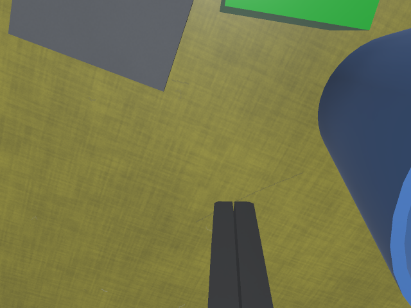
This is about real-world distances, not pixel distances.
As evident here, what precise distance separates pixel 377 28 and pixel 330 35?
0.062 feet

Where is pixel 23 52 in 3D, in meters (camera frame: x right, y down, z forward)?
(-0.076, -0.043, 0.125)

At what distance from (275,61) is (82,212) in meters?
0.120

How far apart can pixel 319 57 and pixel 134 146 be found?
0.091 metres

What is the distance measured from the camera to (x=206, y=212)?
15.6 cm

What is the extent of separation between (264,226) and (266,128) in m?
0.055

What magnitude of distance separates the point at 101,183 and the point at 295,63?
108mm

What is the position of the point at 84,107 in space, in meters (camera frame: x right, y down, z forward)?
(-0.054, -0.021, 0.134)

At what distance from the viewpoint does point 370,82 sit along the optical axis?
8.7cm

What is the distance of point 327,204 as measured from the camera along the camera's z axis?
15.4 cm

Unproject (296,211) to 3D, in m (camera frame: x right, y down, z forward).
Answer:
(0.048, 0.030, 0.156)

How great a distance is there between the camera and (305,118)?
0.136m

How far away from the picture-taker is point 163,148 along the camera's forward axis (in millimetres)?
142

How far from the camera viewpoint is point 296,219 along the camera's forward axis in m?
0.158

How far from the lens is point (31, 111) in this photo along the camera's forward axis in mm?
134

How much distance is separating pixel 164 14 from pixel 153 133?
0.167ft

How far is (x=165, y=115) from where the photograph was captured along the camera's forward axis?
0.445ft

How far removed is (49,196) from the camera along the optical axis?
15.1 cm
